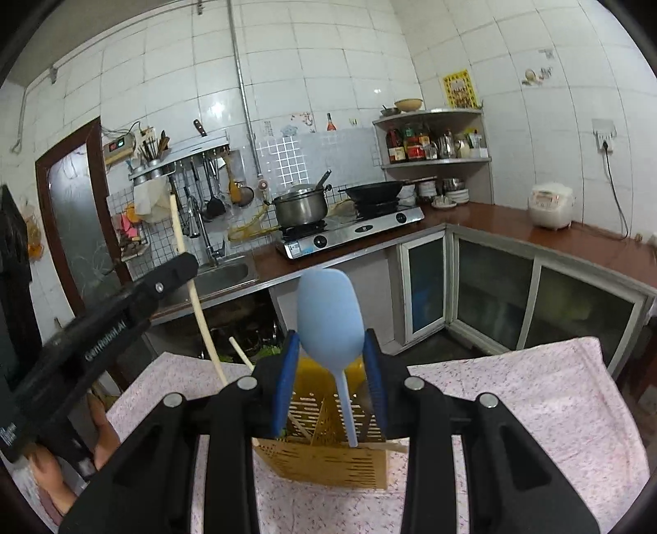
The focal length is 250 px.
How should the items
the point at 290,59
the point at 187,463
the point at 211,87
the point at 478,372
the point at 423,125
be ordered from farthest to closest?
the point at 423,125 → the point at 290,59 → the point at 211,87 → the point at 478,372 → the point at 187,463

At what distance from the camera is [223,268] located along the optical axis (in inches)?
46.24

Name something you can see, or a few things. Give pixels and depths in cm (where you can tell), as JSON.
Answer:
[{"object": "light blue plastic spoon", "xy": [329, 316], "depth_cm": 11.3}, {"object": "pink speckled cloth", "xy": [534, 394]}]

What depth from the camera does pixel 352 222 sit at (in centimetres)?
111.8

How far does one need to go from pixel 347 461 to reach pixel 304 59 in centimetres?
181.1

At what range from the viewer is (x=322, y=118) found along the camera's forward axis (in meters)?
1.350

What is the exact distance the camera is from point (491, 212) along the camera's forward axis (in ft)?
3.956

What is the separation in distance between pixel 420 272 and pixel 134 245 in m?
1.475

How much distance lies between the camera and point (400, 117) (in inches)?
51.92

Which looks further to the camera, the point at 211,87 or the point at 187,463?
the point at 211,87

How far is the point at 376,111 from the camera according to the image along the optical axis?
4.795ft

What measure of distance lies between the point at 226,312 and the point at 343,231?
1.956 ft

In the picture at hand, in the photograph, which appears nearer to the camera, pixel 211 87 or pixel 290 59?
pixel 211 87

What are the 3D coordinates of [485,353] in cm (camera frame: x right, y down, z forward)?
(83.7, 44.7, 111.0)

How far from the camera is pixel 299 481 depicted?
248mm

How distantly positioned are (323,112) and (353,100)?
243 millimetres

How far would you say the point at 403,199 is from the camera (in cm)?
150.7

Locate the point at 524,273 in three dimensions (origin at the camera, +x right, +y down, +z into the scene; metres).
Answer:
(0.808, 0.015, 0.817)
